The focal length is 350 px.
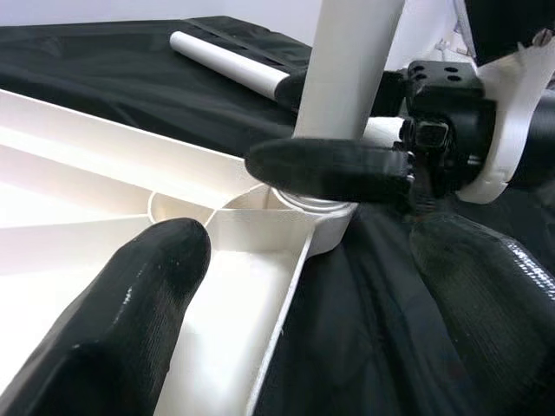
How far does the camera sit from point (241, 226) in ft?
0.621

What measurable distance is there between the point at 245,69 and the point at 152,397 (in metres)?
0.368

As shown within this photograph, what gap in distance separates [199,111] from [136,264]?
0.942ft

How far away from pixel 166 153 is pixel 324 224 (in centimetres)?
11.3

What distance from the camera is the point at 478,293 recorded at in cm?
7.1

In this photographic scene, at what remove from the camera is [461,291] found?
76 millimetres

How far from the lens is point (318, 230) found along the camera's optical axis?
0.206 meters

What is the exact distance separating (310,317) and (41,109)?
21.6cm

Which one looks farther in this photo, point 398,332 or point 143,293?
point 398,332

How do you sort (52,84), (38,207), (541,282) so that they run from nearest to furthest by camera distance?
(541,282) < (38,207) < (52,84)

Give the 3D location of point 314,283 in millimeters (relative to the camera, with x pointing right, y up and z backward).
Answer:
(21, -47, -216)

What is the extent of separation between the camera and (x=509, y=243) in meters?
0.071

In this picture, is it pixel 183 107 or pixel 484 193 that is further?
pixel 183 107

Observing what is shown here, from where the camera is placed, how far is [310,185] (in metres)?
0.162

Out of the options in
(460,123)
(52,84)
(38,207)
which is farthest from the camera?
(52,84)

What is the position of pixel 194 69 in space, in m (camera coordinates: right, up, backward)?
(-0.104, 0.168, -0.424)

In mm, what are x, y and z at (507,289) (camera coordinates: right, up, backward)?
(42, -15, -64)

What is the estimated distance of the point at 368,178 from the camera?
0.475ft

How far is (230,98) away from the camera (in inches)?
14.65

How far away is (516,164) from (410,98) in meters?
0.055

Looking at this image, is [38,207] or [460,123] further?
[38,207]

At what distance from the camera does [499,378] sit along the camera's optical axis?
0.062m

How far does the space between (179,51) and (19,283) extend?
37.8 cm
